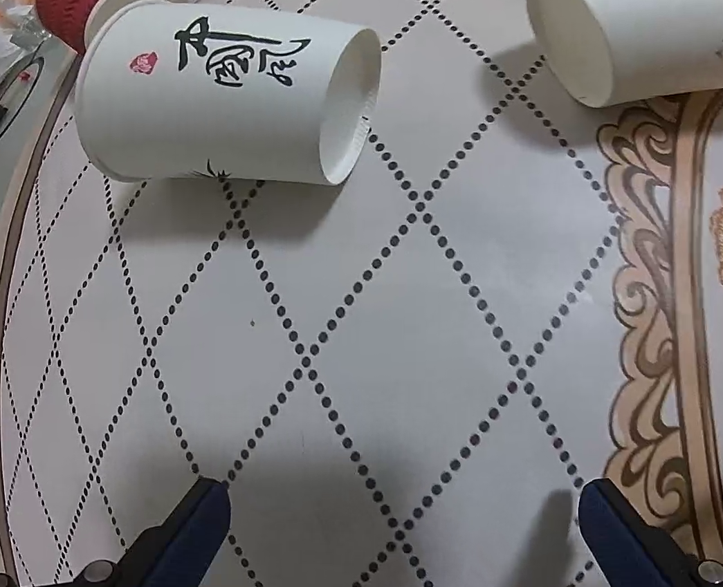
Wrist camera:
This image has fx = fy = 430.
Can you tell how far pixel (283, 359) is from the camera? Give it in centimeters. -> 13.4
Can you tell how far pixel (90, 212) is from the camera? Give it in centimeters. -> 17.4
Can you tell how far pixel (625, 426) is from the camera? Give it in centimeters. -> 10.4
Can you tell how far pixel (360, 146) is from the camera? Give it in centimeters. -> 14.4
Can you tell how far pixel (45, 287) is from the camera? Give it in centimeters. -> 17.4
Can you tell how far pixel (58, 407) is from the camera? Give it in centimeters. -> 15.6
